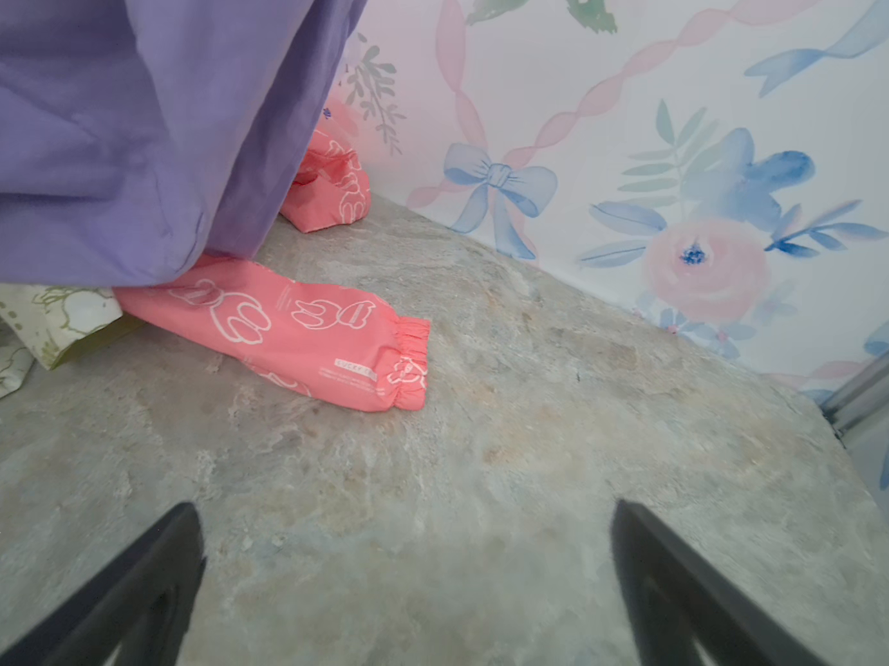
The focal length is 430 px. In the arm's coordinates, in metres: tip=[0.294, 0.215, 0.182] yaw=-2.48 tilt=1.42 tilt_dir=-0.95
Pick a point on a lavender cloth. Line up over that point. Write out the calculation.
Lavender cloth: pixel (44, 144)
Going straight down, the gripper lands: below the picture
Error right in the picture ≈ -0.164 m
Error up in the picture ≈ 0.146 m
Picture right, in the arm's axes = (cos(yaw), sin(yaw)) = (cos(-2.48), sin(-2.48)) = (-0.789, -0.614)
Picture up, in the arm's axes = (-sin(yaw), cos(yaw)) = (0.614, -0.789)
Move = error right · picture right + error up · picture up = -0.164 · (-0.789, -0.614) + 0.146 · (0.614, -0.789) = (0.219, -0.014) m
Goal = tip + move = (0.294, 0.215) + (0.219, -0.014) = (0.513, 0.201) m
Distance to move = √(0.219² + (-0.014)²) = 0.219 m
Lined up before moving (within 0.02 m)? 0.219 ≥ 0.02, so no
